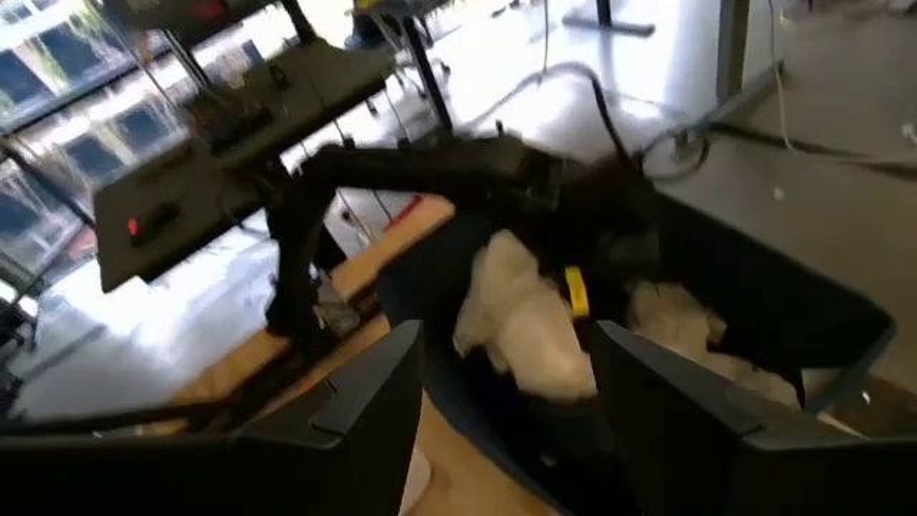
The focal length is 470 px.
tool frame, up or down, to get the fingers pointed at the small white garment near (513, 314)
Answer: Down.
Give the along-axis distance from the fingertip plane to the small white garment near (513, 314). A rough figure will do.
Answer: 30 cm.
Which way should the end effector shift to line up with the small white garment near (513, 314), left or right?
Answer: Right.
